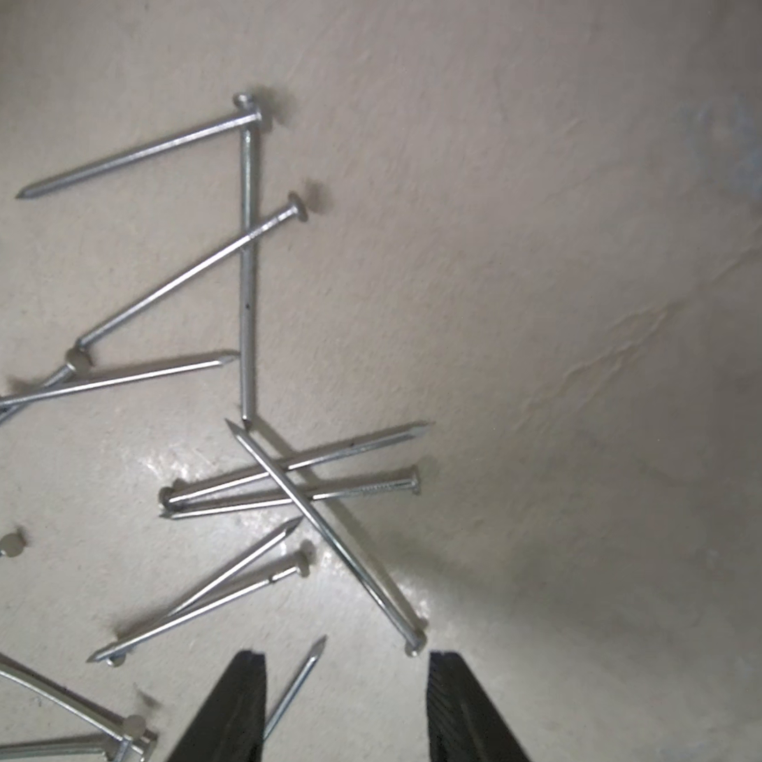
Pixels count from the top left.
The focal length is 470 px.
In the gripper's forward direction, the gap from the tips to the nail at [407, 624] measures 2.5 cm.
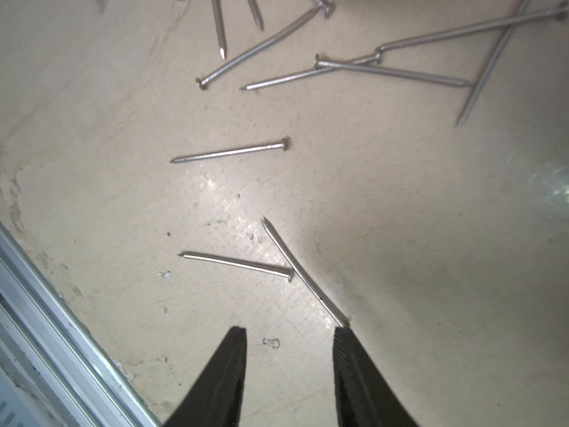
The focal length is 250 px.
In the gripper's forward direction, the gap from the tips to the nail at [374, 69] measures 7.7 cm.
